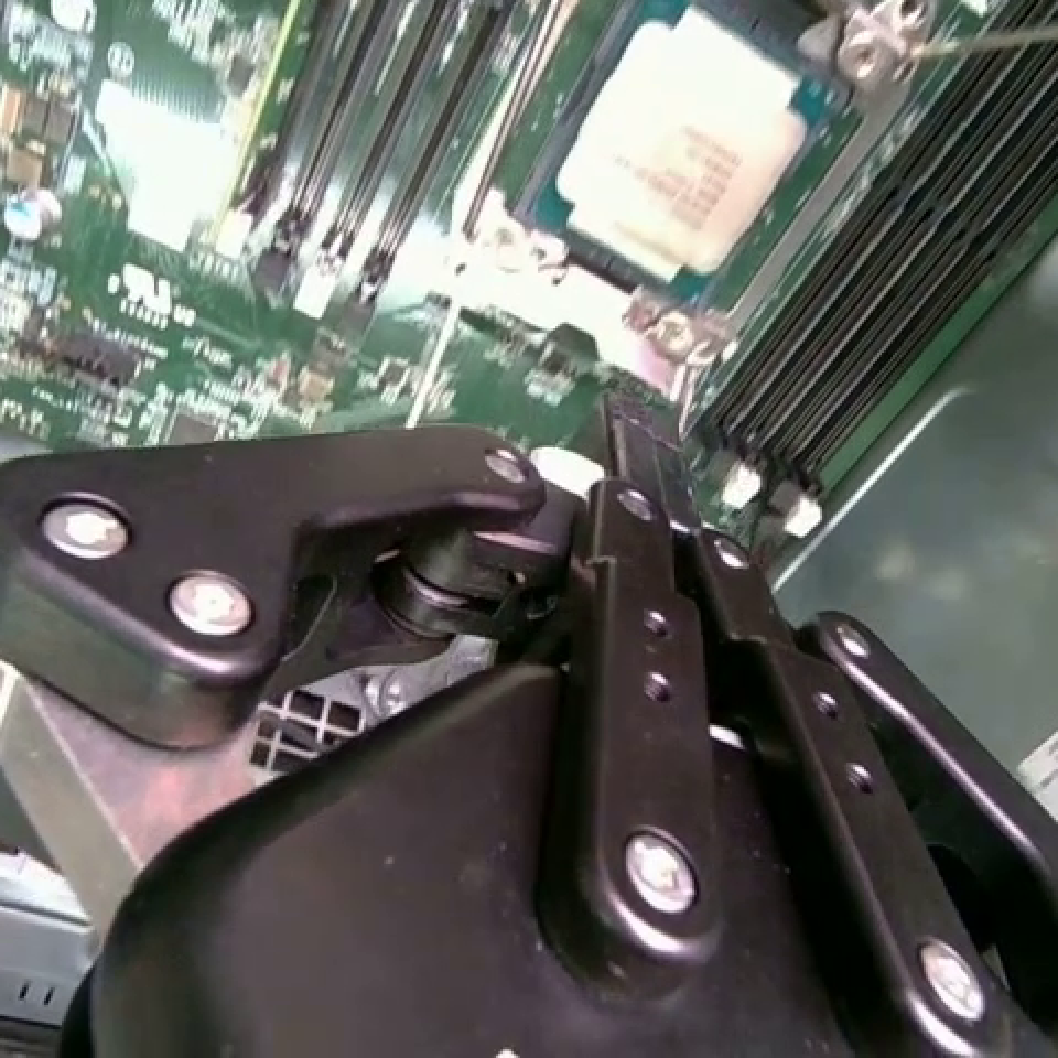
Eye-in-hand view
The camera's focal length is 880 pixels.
What's the depth of the cpu at (x=675, y=155) in this frame?
=> 184 millimetres.
open gripper how much for the cpu at (x=675, y=155)?
=> 43 millimetres.
